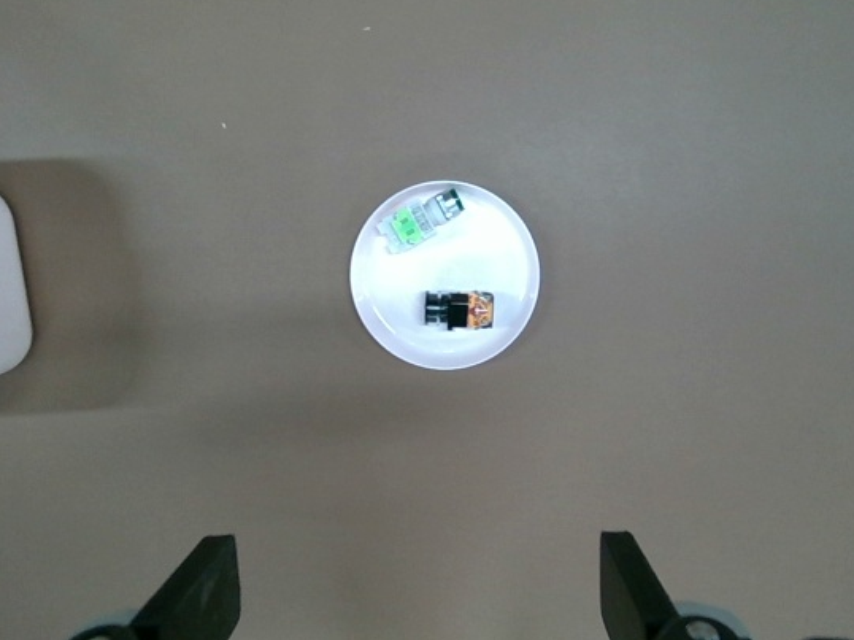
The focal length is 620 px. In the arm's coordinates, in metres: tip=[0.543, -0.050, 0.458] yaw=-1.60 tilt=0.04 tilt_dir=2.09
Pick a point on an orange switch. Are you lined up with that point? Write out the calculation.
Orange switch: pixel (462, 310)
Going straight down, the gripper lands at: (461, 320)
Error right in the image ≈ 0.002 m
Error up in the image ≈ 0.010 m
Image right, in the arm's axes = (cos(yaw), sin(yaw)) = (cos(-1.60), sin(-1.60)) = (-0.029, -1.000)
Image up, in the arm's axes = (-sin(yaw), cos(yaw)) = (1.000, -0.029)
Move = error right × image right + error up × image up = 0.002 × (-0.029, -1.000) + 0.010 × (1.000, -0.029) = (0.010, -0.002) m
Target = tip + move = (0.543, -0.050) + (0.010, -0.002) = (0.553, -0.052) m
Distance to move = √(0.010² + (-0.002)²) = 0.010 m
Lined up (within 0.02 m)? 0.010 < 0.02, so yes
